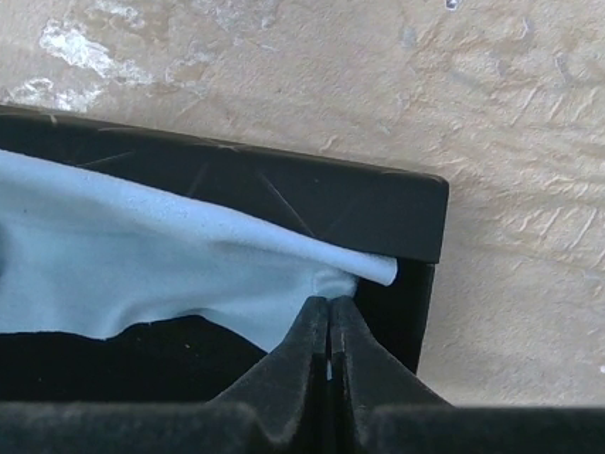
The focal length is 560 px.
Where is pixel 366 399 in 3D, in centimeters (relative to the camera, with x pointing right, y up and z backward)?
(0.9, -2.5, -7.9)

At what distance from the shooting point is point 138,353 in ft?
0.534

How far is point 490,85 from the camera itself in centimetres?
14.4

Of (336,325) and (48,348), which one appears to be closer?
(336,325)

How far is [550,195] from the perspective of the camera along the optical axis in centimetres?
14.6

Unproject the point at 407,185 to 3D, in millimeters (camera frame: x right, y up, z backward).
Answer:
(24, 9, -126)

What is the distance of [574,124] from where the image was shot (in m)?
0.142

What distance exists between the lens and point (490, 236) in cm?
15.1

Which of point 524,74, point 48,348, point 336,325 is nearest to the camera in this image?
point 336,325

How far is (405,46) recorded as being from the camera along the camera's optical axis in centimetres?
14.6

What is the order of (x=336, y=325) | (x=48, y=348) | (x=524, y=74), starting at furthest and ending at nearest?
1. (x=48, y=348)
2. (x=524, y=74)
3. (x=336, y=325)

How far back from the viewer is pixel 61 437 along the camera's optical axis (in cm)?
3.4

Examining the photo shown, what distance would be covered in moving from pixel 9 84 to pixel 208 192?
0.265 feet

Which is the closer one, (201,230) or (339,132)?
(201,230)

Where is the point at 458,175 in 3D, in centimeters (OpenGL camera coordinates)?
(4.2, 1.4, -14.9)

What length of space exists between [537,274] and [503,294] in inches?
0.42

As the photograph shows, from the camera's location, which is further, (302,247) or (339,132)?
(339,132)

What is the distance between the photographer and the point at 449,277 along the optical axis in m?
0.155

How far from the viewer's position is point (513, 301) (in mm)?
153

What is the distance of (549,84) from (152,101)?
0.107 m

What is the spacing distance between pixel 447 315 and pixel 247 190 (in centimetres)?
7.0

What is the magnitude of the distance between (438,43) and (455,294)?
2.68 inches

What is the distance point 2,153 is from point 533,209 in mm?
136
